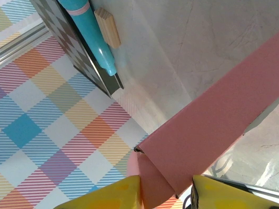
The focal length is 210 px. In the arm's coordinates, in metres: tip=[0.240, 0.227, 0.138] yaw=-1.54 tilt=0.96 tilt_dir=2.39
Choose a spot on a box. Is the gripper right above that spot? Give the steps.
Box: at (234, 102)
Going straight down, the gripper lands at: (172, 180)
Offset right in the image ≈ -0.003 m
Offset up in the image ≈ 0.005 m
Image right, in the arm's axes = (cos(yaw), sin(yaw)) = (cos(-1.54), sin(-1.54)) = (0.031, -1.000)
Image up, in the arm's axes = (-sin(yaw), cos(yaw)) = (1.000, 0.031)
Move = offset right · image right + offset up · image up = -0.003 · (0.031, -1.000) + 0.005 · (1.000, 0.031) = (0.005, 0.003) m
New position = tip + move = (0.240, 0.227) + (0.005, 0.003) = (0.245, 0.230) m
Distance to move = √(0.005² + 0.003²) = 0.006 m
Lined up (within 0.02 m)? 0.006 < 0.02, so yes
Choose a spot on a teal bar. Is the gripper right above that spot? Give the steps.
Teal bar: at (84, 18)
Going straight down, the gripper lands at: (172, 180)
Offset right in the image ≈ -0.273 m
Offset up in the image ≈ -0.115 m (measured parallel to the ground, though from here the point appears above the landing spot)
Image right, in the arm's axes = (cos(yaw), sin(yaw)) = (cos(-1.54), sin(-1.54)) = (0.031, -1.000)
Image up, in the arm's axes = (-sin(yaw), cos(yaw)) = (1.000, 0.031)
Move = offset right · image right + offset up · image up = -0.273 · (0.031, -1.000) + (-0.115) · (1.000, 0.031) = (-0.123, 0.269) m
New position = tip + move = (0.240, 0.227) + (-0.123, 0.269) = (0.117, 0.496) m
Distance to move = √((-0.123)² + 0.269²) = 0.296 m
Lined up (within 0.02 m)? 0.296 ≥ 0.02, so no
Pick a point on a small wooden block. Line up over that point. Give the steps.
Small wooden block: at (109, 28)
Going straight down, the gripper lands at: (172, 180)
Offset right in the image ≈ -0.233 m
Offset up in the image ≈ -0.120 m (measured parallel to the ground, though from here the point appears above the landing spot)
Image right, in the arm's axes = (cos(yaw), sin(yaw)) = (cos(-1.54), sin(-1.54)) = (0.031, -1.000)
Image up, in the arm's axes = (-sin(yaw), cos(yaw)) = (1.000, 0.031)
Move = offset right · image right + offset up · image up = -0.233 · (0.031, -1.000) + (-0.120) · (1.000, 0.031) = (-0.127, 0.229) m
New position = tip + move = (0.240, 0.227) + (-0.127, 0.229) = (0.113, 0.456) m
Distance to move = √((-0.127)² + 0.229²) = 0.262 m
Lined up to begin with (within 0.02 m)? 0.262 ≥ 0.02, so no
